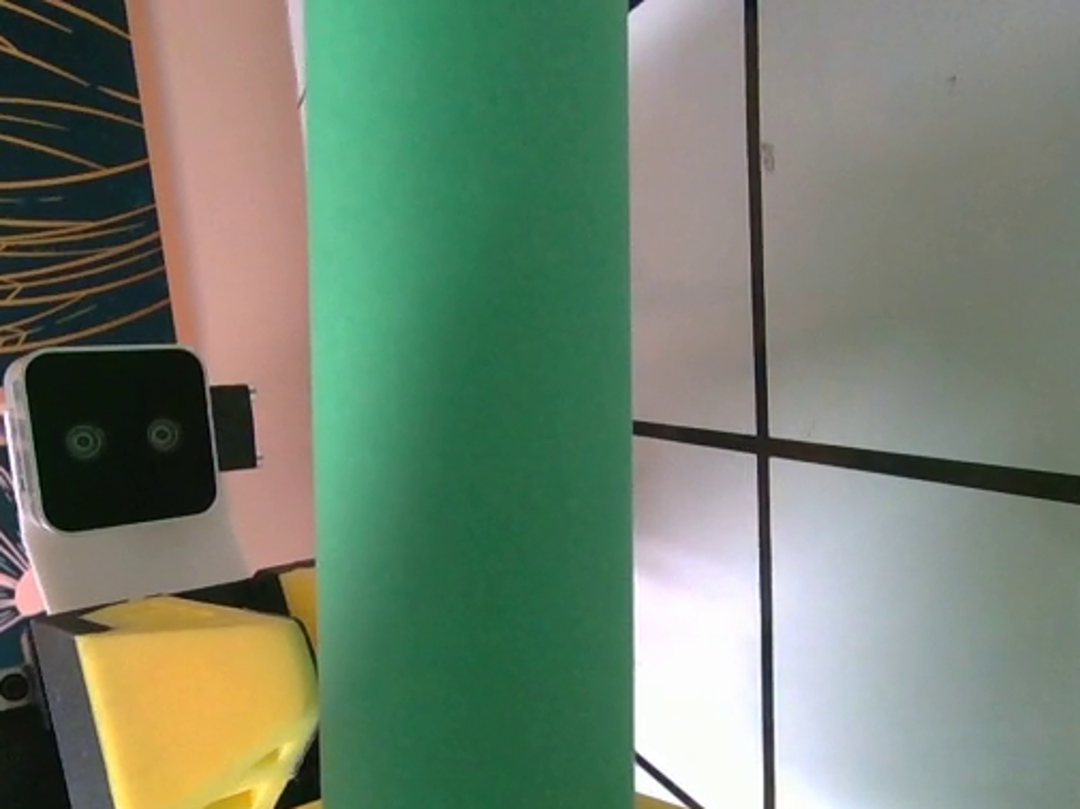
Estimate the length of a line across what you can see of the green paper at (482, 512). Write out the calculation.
Physical size ≈ 2.2 cm
Opposite edges: (317, 515), (629, 511)
Size in pixels = √((629 - 317)² + (515 - 511)²) = 312 px
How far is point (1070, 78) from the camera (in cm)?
10.6
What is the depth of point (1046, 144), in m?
0.110
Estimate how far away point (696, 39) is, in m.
0.175
